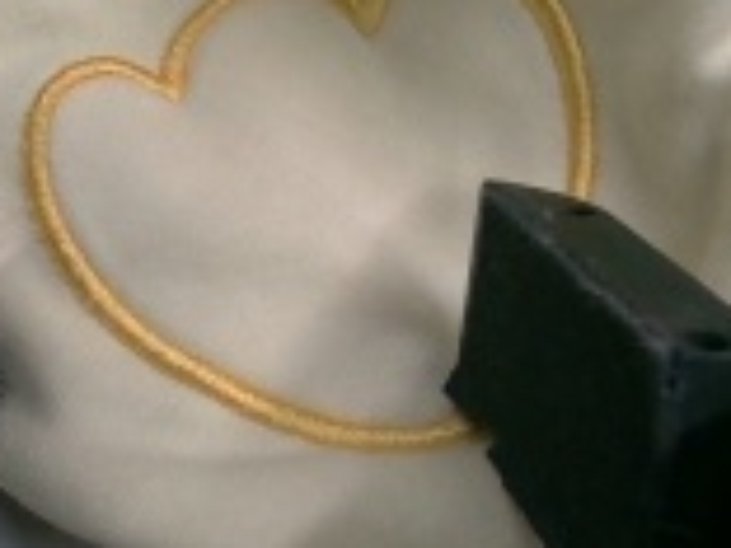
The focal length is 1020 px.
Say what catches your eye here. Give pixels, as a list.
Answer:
- gold embroidered heart (311, 194)

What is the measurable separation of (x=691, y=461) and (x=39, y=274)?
61mm

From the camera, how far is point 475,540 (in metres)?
0.103

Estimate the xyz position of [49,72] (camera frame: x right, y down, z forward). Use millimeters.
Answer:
(-38, -24, 119)

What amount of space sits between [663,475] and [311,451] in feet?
0.132

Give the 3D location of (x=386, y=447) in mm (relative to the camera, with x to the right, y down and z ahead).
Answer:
(2, 17, 102)

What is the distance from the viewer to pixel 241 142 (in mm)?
124

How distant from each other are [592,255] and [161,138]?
0.183 ft

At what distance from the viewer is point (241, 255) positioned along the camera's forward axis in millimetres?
116

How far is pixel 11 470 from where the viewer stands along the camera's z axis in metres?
0.090

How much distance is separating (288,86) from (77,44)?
0.027m

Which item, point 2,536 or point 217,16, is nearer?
point 2,536

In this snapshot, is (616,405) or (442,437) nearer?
(616,405)

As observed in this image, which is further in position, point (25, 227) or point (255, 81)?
point (255, 81)

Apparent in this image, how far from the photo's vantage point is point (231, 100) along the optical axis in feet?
0.420

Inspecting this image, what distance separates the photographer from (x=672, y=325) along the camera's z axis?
77 mm

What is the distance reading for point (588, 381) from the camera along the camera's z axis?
84 mm

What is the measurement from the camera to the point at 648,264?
0.288 ft
